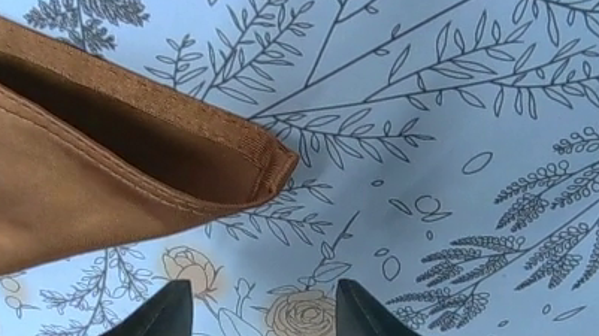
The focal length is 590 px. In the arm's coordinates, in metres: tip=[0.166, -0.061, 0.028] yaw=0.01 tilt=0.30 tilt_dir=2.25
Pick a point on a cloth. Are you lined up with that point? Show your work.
Cloth: pixel (487, 39)
Spot straight below the gripper: (276, 243)
Error right in the image ≈ 0.045 m
Error up in the image ≈ 0.062 m
Image right, in the arm's axes = (cos(yaw), sin(yaw)) = (cos(0.01), sin(0.01)) = (1.000, 0.010)
Image up, in the arm's axes = (-sin(yaw), cos(yaw)) = (-0.010, 1.000)
Move = error right × image right + error up × image up = 0.045 × (1.000, 0.010) + 0.062 × (-0.010, 1.000) = (0.044, 0.062) m
Target = tip + move = (0.166, -0.061) + (0.044, 0.062) = (0.210, 0.001) m
Length of the move = √(0.044² + 0.062²) = 0.076 m
Lined up (within 0.02 m)? 0.076 ≥ 0.02, so no
